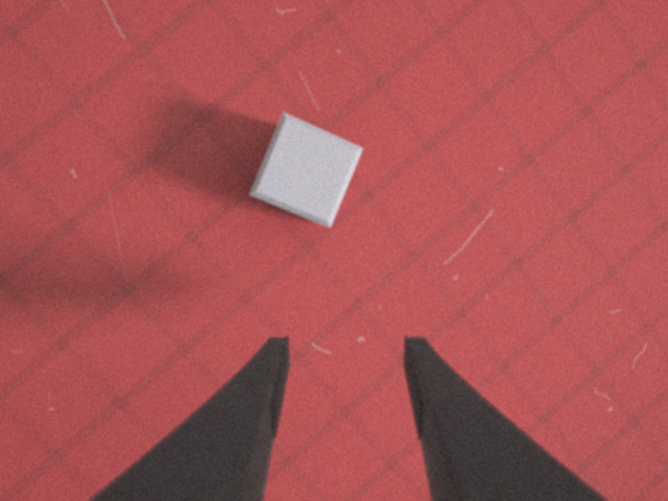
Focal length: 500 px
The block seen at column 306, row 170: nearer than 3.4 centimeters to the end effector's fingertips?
No
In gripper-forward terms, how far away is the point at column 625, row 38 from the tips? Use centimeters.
6.8 centimeters
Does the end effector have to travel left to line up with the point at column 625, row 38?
No
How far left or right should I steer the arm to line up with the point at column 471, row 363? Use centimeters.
Right by 4.2 centimeters
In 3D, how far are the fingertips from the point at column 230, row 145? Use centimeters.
7.0 centimeters
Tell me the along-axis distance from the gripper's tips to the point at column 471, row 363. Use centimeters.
3.6 centimeters
